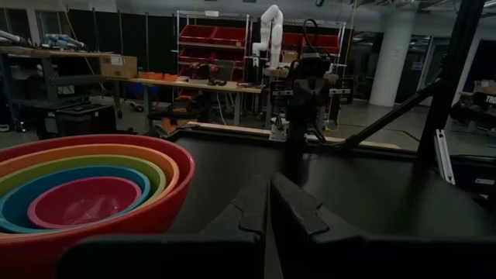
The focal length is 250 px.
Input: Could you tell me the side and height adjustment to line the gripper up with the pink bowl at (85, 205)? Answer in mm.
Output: 233 mm to the left and 139 mm down in the gripper's frame.
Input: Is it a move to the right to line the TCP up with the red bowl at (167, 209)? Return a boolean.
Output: false
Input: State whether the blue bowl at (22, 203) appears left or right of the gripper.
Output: Going by the photo, left.
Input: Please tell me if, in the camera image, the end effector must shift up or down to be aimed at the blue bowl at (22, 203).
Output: The gripper should go down.
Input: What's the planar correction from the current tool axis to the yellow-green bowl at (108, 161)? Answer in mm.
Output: The alignment correction needed for the yellow-green bowl at (108, 161) in the end effector's frame is 229 mm to the left and 104 mm down.
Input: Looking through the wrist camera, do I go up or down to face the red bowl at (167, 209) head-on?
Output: Down, in the image.
